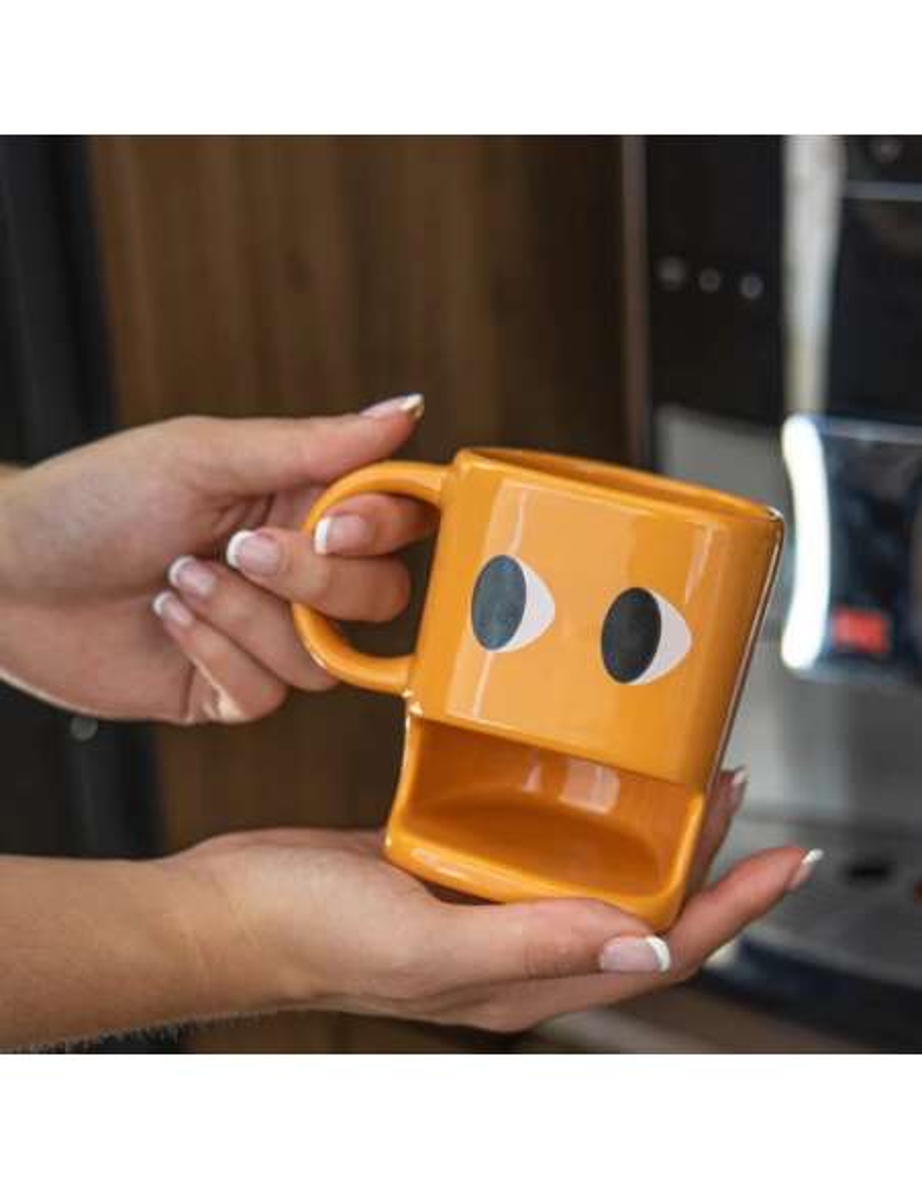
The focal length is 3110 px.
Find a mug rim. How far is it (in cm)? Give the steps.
Location: (623, 484)
Edge pixels: (459, 451), (782, 516)
Size in pixels = sqrt((782 - 459)^2 + (516 - 451)^2) = 329 px
Physical size: about 8.7 cm
Distance from the camera = focal length * physical size / size in pixels = 3110 * 8.7 / 329 = 82.2 cm
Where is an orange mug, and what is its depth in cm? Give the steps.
Location: (564, 674)
Edge pixels: (535, 894), (592, 461)
Size in pixels = sqrt((592 - 535)^2 + (894 - 461)^2) = 437 px
Physical size: about 11.2 cm
Distance from the camera = focal length * physical size / size in pixels = 3110 * 11.2 / 437 = 79.7 cm
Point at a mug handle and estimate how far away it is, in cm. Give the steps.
Location: (319, 623)
Edge pixels: (343, 680), (392, 461)
Size in pixels = sqrt((392 - 343)^2 + (680 - 461)^2) = 224 px
Physical size: about 6.0 cm
Distance from the camera = focal length * physical size / size in pixels = 3110 * 6.0 / 224 = 83.3 cm
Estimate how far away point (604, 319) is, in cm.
127.7
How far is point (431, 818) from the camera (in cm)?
84.4
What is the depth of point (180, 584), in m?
0.950
